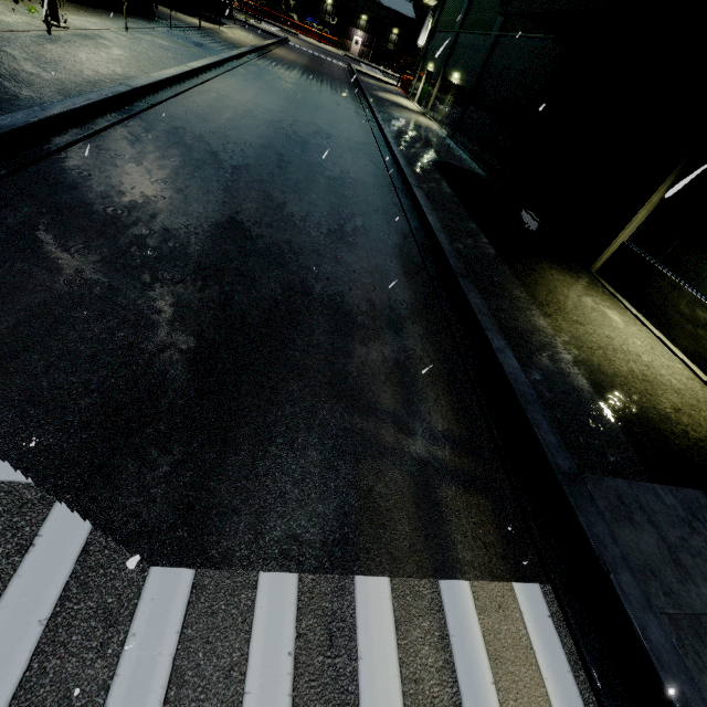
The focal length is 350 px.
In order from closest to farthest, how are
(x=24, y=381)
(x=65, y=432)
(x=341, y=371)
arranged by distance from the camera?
(x=65, y=432) < (x=24, y=381) < (x=341, y=371)

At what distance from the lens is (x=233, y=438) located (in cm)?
313

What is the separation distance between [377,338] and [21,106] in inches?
338

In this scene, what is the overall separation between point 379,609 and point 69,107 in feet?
30.1

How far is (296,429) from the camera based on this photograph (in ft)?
11.2

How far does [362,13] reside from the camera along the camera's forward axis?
2402 inches

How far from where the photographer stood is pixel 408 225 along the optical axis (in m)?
8.52

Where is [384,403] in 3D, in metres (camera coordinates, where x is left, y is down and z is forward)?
(-0.36, 0.57, 4.02)

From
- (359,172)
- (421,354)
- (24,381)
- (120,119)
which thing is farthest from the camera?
(359,172)

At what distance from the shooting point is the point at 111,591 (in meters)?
2.16

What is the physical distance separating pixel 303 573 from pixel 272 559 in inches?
9.7

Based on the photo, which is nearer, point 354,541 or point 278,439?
point 354,541

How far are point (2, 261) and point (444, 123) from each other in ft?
87.8

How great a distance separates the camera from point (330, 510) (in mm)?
2943

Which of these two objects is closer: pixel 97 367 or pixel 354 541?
pixel 354 541

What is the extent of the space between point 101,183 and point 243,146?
4.43m

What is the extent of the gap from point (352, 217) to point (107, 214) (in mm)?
4590

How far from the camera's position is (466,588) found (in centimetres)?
284

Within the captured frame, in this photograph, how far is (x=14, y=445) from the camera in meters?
2.55

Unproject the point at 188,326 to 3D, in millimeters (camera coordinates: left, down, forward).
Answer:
(1831, -300, 3920)

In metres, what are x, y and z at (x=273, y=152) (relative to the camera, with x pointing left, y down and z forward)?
(2.10, -5.25, 9.26)

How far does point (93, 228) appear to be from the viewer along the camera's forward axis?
4.63 metres
